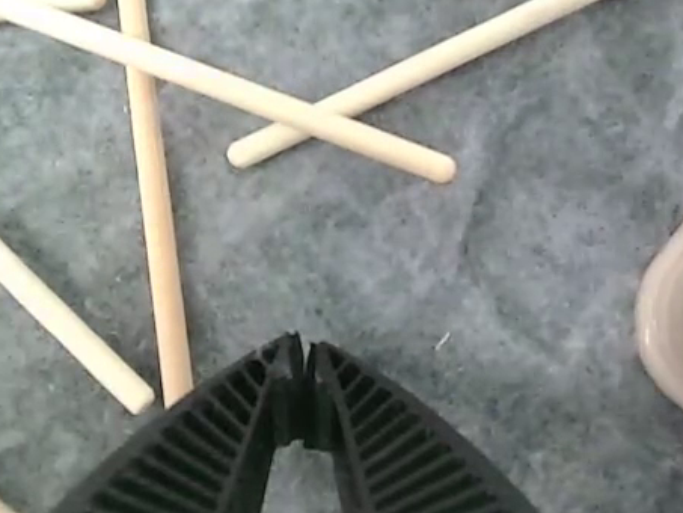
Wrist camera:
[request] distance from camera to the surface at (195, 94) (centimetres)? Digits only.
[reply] 14.5
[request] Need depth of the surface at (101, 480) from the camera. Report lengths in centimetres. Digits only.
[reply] 9.1
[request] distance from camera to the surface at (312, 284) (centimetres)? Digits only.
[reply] 13.8
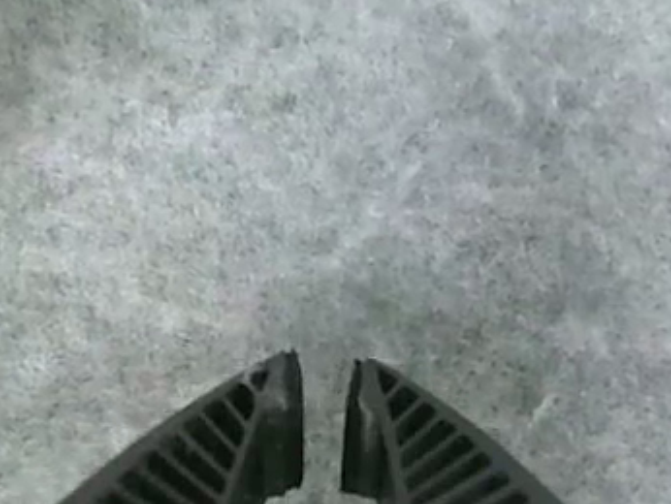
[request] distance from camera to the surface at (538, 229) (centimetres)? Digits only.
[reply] 18.0
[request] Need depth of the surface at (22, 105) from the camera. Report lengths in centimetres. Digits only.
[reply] 17.0
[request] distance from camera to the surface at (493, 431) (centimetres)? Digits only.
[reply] 17.0
